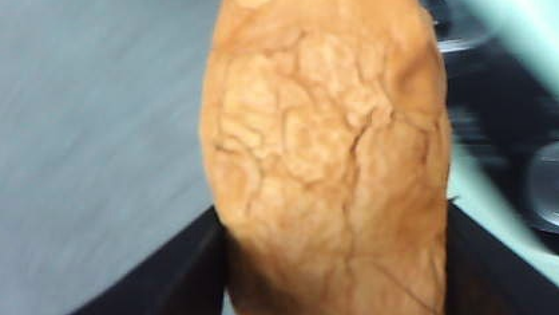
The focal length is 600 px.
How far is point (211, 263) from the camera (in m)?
0.104
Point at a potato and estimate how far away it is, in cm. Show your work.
Pixel: (326, 130)
Edge pixels: (205, 164), (448, 164)
Size in pixels = 448 - 205 = 243 px
True size ≈ 4.6 cm
Distance = focal length * true size / size in pixels = 600 * 4.6 / 243 = 11.4 cm
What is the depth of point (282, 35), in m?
0.112
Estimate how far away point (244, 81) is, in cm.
11.2
